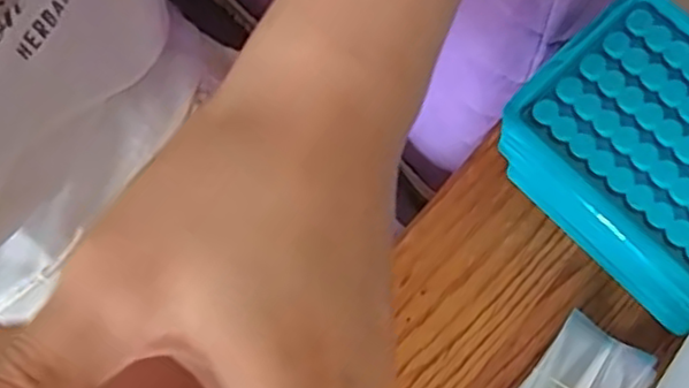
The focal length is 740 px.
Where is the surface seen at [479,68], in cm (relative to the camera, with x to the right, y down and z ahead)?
(7.1, -6.4, 38.0)

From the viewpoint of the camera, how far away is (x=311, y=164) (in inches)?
6.52

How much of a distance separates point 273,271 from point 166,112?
0.970 ft

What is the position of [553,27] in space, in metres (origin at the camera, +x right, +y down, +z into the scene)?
(0.105, -0.082, 0.362)

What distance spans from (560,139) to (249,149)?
0.655 ft

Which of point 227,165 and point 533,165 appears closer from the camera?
point 227,165

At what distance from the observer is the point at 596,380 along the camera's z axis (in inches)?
14.12

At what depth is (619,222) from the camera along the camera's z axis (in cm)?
31.2

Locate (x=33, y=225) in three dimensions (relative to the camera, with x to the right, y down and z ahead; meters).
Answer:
(-0.149, 0.017, 0.388)

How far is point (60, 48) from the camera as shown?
33.3 centimetres

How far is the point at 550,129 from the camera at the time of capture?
1.074 feet

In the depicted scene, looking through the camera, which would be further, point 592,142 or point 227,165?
point 592,142

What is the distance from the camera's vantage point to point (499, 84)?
394 mm

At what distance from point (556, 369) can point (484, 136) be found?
14.7cm

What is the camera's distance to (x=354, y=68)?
169mm

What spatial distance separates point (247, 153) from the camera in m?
0.164

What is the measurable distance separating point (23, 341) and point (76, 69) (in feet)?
0.712

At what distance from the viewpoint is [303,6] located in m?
0.172

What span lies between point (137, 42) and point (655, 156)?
255 millimetres

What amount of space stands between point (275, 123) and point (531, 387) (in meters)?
0.253
